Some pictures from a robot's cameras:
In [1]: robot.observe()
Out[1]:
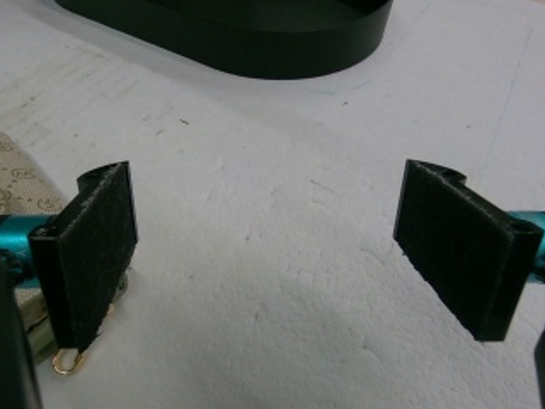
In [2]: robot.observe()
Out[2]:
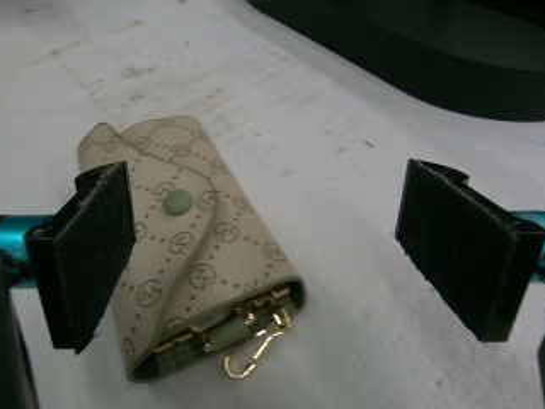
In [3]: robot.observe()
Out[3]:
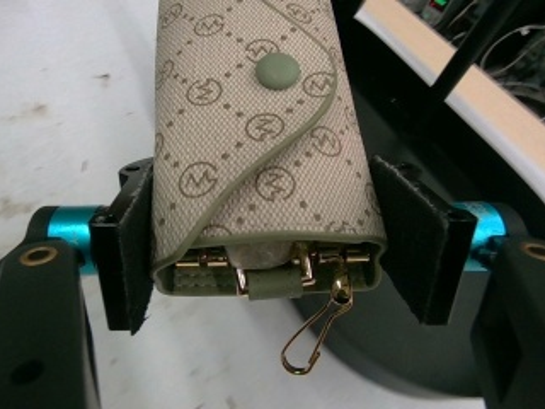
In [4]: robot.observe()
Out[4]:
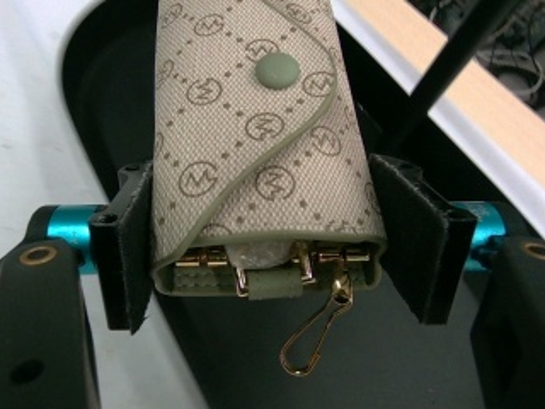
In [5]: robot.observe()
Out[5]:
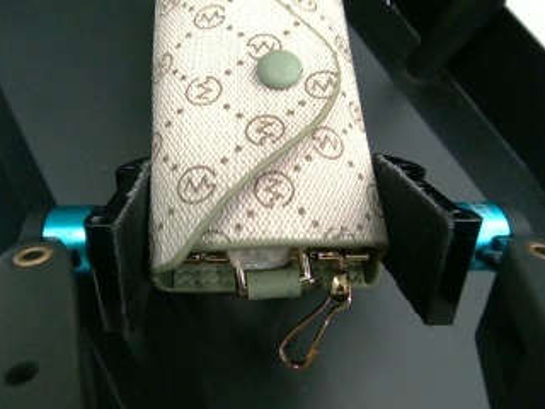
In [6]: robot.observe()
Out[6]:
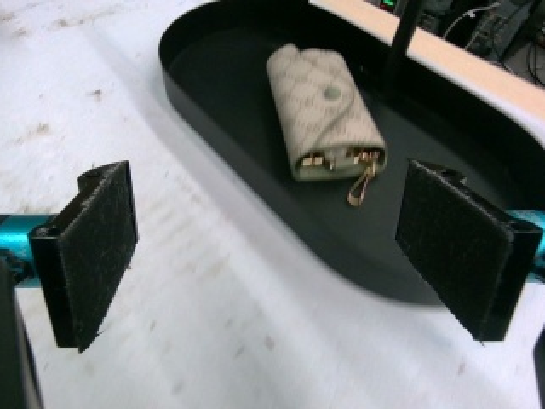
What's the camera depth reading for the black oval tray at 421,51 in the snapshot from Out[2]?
About 0.206 meters.
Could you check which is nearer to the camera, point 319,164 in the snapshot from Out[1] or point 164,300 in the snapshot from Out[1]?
Point 164,300 in the snapshot from Out[1].
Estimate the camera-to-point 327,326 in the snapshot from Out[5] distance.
About 0.108 meters.
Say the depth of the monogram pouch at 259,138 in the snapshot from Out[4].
About 0.088 meters.
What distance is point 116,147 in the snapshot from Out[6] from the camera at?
About 0.244 meters.
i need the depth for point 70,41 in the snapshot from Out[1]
About 0.244 meters.
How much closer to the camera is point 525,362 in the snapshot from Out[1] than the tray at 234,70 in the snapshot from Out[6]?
0.176 meters.
